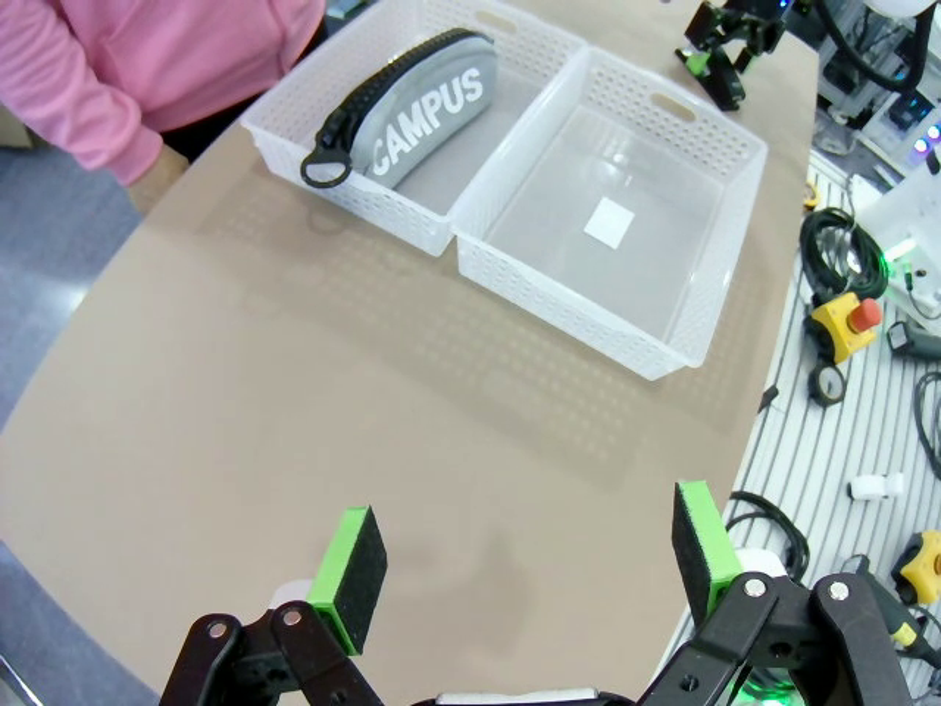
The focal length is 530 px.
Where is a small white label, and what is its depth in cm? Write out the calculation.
Location: (609, 222)
Edges: (593, 214), (625, 232)
Span in the image = sqrt((625 - 593)^2 + (232 - 214)^2) = 37 px
Actual span: about 3.5 cm
Distance = focal length * actual span / span in the image = 530 * 3.5 / 37 = 50.1 cm
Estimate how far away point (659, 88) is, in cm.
47.5
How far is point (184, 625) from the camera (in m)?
0.33
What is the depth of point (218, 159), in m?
0.47
